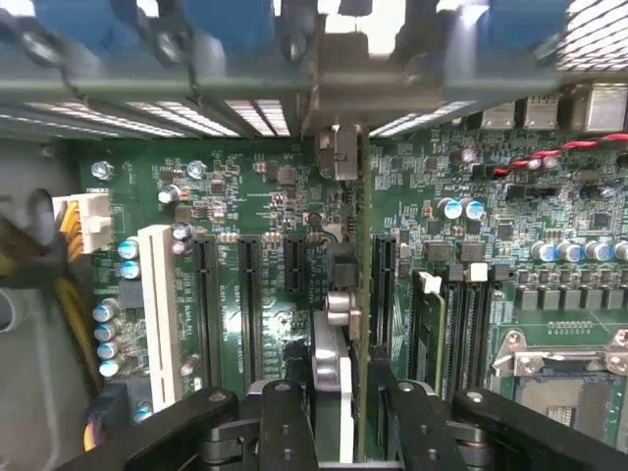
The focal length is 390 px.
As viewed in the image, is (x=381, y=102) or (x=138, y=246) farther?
(x=138, y=246)

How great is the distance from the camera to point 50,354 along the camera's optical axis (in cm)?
16.3

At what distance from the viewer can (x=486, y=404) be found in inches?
3.84

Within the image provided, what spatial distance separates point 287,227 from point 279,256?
0.01 meters

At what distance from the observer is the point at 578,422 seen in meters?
0.20

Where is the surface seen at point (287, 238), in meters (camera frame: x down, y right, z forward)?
(-0.001, -0.012, 0.173)

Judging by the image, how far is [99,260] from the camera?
0.588ft

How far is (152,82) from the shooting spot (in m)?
0.06

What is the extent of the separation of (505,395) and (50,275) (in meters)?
0.21

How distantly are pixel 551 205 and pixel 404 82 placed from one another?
0.487ft

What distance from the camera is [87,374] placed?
18.4 cm

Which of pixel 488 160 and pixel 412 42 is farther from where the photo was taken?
pixel 488 160

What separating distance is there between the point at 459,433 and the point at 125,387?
0.16 m

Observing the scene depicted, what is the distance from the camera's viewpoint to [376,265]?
177mm

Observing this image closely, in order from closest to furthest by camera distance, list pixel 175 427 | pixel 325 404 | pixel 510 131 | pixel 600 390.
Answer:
pixel 175 427
pixel 325 404
pixel 510 131
pixel 600 390

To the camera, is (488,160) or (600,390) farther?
(600,390)

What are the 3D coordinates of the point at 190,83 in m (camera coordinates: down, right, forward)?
(-0.026, -0.021, 0.065)

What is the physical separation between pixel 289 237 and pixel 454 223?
77mm

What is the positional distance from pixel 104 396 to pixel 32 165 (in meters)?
0.11

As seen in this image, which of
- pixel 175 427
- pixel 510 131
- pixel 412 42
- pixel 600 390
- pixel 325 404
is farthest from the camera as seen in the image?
pixel 600 390

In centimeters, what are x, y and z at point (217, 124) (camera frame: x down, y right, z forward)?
(-3.6, -3.0, 11.9)

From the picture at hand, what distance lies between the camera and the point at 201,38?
0.201 feet

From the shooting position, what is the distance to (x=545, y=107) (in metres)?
0.16
